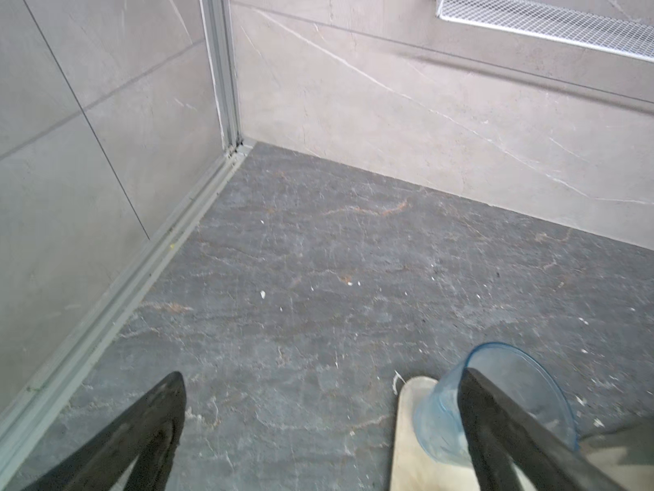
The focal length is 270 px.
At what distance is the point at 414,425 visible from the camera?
1.041 feet

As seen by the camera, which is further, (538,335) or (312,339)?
(538,335)

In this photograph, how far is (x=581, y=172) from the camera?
51.1 cm

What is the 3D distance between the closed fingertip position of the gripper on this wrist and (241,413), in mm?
265

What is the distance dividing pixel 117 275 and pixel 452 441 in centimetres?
48.7

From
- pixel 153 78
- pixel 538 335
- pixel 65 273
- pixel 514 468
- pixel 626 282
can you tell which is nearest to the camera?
pixel 514 468

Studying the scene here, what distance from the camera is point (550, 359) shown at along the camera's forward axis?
0.395 metres

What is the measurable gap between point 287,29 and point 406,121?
0.868 ft

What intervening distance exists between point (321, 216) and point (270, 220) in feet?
0.298

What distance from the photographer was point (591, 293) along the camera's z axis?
47.4 cm

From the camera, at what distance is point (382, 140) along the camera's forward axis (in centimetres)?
55.8

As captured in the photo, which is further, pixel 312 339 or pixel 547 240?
pixel 547 240

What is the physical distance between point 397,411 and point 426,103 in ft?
1.519

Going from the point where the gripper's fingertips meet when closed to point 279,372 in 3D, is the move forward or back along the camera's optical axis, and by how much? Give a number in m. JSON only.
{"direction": "forward", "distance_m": 0.243}

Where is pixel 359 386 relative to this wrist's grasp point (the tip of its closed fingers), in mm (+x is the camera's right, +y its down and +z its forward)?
(41, 113, 245)

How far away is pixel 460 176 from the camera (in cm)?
57.1

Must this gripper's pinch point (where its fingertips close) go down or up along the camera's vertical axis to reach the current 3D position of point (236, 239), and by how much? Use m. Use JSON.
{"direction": "up", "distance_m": 0.056}

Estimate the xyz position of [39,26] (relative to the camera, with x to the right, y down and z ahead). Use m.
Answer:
(-0.274, -0.194, 0.246)

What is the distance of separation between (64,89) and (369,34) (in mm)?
422

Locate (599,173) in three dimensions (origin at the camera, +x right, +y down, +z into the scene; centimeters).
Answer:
(49.8, -12.4, 50.5)

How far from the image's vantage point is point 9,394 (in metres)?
0.319

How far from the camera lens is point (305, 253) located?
44.5cm

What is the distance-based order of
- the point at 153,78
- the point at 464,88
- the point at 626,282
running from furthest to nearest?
the point at 626,282 > the point at 464,88 > the point at 153,78

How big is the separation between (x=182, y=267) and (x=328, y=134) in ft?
1.227

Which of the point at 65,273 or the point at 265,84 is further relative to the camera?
the point at 265,84

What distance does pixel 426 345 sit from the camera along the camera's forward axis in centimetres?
38.2

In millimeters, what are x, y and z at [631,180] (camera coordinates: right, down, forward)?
(552, -110, 501)
